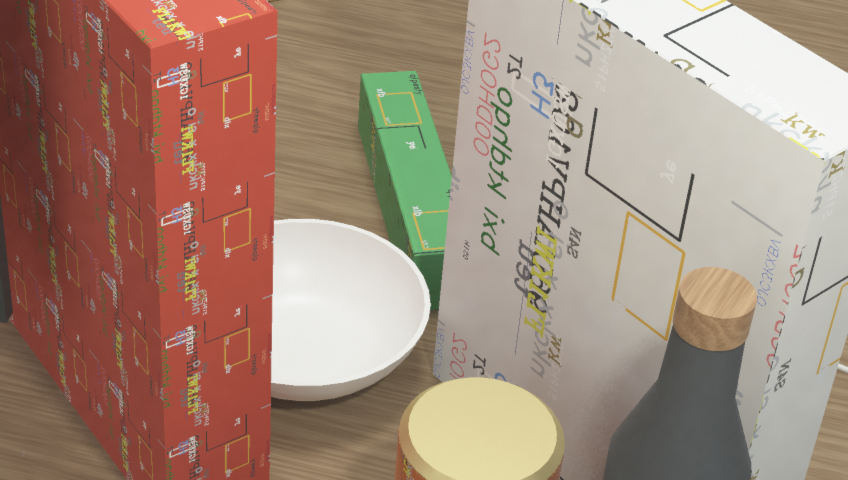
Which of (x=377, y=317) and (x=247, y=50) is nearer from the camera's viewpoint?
(x=247, y=50)

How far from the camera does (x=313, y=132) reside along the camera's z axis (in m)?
1.14

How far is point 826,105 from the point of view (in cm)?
71.7

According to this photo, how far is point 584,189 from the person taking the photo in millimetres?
811

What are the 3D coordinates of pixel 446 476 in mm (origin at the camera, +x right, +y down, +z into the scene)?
(10, 102, 770)

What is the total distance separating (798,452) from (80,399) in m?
0.36

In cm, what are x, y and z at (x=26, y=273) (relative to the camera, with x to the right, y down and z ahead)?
(-20.7, 1.7, 93.1)

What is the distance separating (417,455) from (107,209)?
17.5 cm

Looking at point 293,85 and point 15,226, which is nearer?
point 15,226

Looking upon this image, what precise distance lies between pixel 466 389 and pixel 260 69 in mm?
180

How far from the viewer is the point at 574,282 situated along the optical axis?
844mm

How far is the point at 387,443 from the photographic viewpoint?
0.93 metres

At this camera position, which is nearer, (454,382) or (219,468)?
(454,382)

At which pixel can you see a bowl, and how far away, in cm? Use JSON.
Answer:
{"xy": [340, 309], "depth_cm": 100.5}

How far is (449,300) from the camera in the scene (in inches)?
36.77

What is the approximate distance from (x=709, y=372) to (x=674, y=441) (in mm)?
37

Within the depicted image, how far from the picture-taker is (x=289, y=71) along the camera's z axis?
119.0cm

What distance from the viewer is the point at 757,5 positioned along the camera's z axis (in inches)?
50.95
